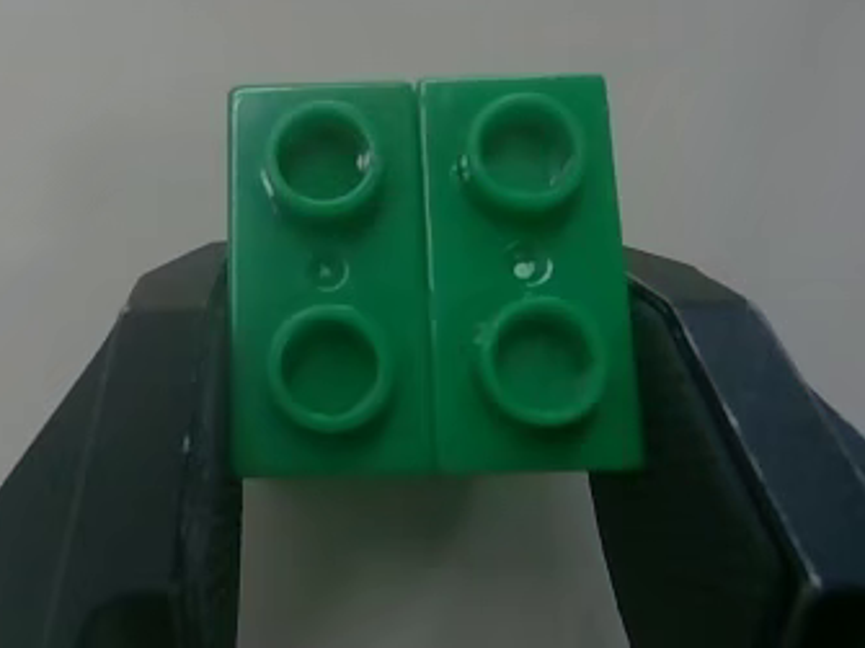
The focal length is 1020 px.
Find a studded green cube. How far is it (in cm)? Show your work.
Location: (427, 249)
Endpoints: (232, 282), (624, 273)
Apparent span = sqrt((624 - 232)**2 + (282 - 273)**2) = 392 px
Real span ~ 3.1 cm
Depth = focal length * real span / apparent span = 1020 * 3.1 / 392 = 8.1 cm
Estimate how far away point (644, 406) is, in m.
0.08
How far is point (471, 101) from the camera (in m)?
0.08
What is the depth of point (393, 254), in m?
0.08
